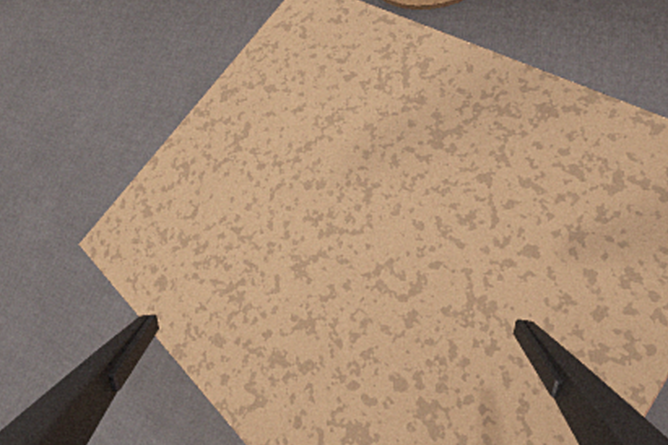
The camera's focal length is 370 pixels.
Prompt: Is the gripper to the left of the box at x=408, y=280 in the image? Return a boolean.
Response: True

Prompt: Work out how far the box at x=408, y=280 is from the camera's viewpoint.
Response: Measured from the camera, the box at x=408, y=280 is 13.6 centimetres away.

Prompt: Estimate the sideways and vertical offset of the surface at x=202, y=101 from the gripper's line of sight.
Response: In the wrist camera view, aligning the jaws with the surface at x=202, y=101 takes a move of 7.0 centimetres left and 4.5 centimetres up.

